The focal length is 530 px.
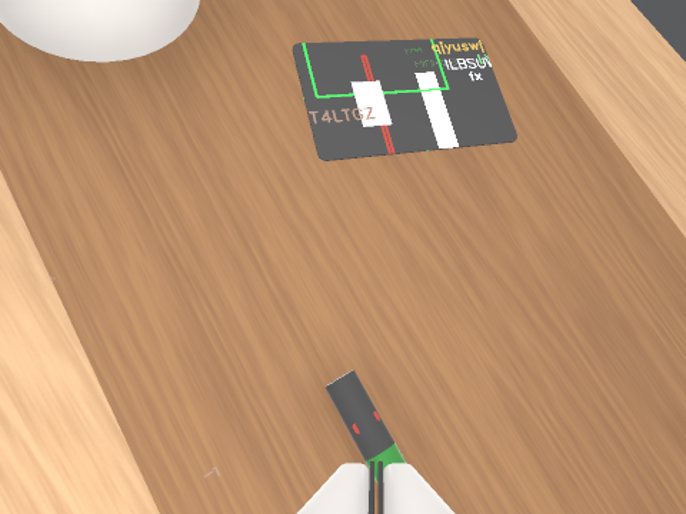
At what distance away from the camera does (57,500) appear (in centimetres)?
15.1

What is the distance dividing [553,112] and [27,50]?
20.5cm

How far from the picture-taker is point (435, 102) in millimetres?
218

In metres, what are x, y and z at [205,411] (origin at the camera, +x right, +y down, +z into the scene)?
(-0.041, 0.046, 0.163)

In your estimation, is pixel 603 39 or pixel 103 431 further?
pixel 603 39

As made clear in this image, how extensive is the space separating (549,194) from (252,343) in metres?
0.131

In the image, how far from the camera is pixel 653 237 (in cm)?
21.5

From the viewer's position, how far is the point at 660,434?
0.605ft

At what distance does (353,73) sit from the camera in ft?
0.709

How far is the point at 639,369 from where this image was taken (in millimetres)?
192

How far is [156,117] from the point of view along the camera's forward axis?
195 mm

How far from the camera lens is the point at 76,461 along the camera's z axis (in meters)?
0.155

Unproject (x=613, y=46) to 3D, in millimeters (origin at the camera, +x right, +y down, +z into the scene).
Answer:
(134, -104, 254)

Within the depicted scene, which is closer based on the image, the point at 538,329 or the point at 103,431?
the point at 103,431

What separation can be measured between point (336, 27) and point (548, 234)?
4.81 inches
